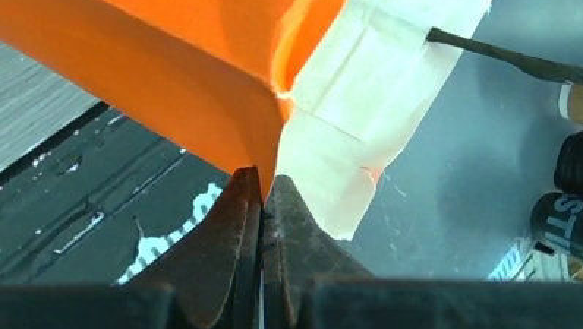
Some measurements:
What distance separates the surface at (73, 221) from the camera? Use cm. about 38.5 centimetres
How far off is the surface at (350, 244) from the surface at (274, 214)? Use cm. about 47.1 centimetres
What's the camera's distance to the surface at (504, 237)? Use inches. about 30.3 inches
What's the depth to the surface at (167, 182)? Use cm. about 41.9 centimetres
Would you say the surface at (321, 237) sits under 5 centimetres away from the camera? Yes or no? no
